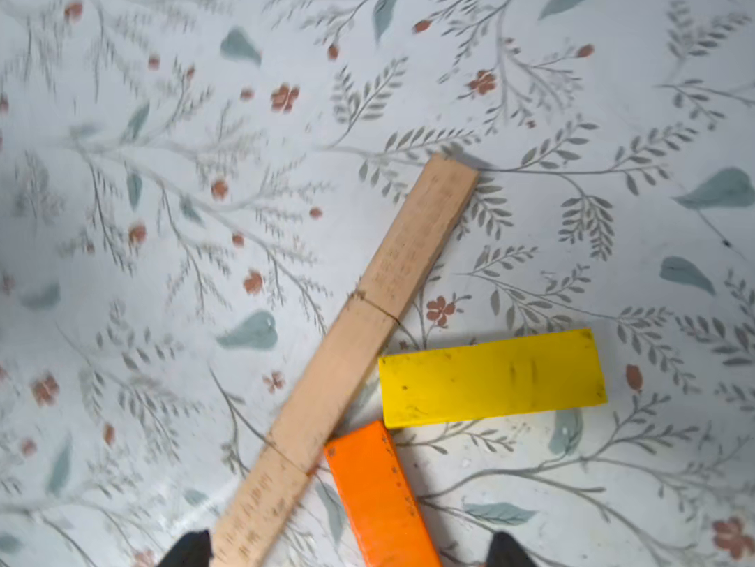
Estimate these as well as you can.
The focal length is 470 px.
**Question:** Determine whether the yellow block at (492, 377) lies to the left or right of the gripper fingers in image coordinates.
**Answer:** Right.

**Question:** Would 0.035 m of travel straight ahead put the fingertips short of the orange block at (395, 547)? Write 1 for yes and 0 for no.
**Answer:** 1

**Question:** Which lateral direction decreases the gripper's distance from the orange block at (395, 547)?
**Answer:** Right.

